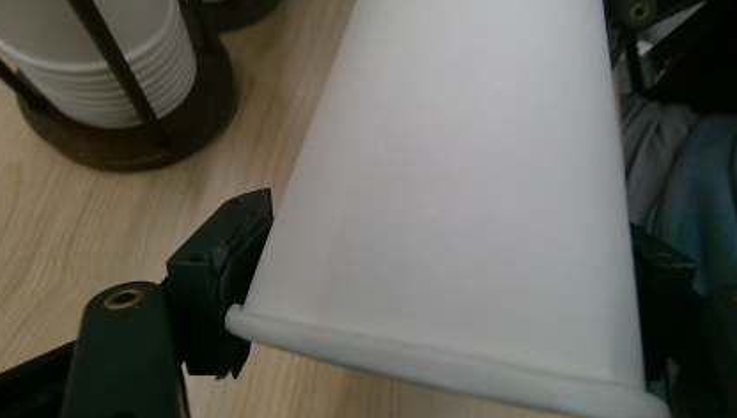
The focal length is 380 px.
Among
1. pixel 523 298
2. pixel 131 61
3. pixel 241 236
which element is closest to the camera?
pixel 523 298

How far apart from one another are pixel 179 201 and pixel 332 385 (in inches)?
4.79

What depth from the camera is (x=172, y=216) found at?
19.7cm

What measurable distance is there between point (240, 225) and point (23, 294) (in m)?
0.17

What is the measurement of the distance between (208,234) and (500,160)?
0.06 meters

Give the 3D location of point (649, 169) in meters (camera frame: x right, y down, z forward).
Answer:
(0.197, -0.028, 0.269)

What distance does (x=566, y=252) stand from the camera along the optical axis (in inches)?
2.27

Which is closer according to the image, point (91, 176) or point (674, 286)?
point (674, 286)

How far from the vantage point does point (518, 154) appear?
63 millimetres

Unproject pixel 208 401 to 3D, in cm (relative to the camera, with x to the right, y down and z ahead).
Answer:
(-7.2, 8.7, 17.1)

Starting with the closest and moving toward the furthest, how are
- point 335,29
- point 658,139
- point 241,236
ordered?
1. point 241,236
2. point 335,29
3. point 658,139

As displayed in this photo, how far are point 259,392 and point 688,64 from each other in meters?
0.42

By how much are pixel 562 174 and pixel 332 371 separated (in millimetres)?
156

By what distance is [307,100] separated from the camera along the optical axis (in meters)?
0.23

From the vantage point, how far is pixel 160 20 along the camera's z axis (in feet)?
0.55

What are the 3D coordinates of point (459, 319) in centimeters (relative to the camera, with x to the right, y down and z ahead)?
(1.3, 1.6, 5.5)

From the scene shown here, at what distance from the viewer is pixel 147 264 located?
18.6 centimetres

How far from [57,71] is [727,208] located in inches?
13.43

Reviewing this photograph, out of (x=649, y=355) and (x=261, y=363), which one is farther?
(x=261, y=363)

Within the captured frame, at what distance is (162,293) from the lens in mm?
66

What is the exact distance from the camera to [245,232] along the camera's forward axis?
0.249 ft

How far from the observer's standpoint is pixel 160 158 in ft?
0.65

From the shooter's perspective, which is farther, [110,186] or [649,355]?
[110,186]
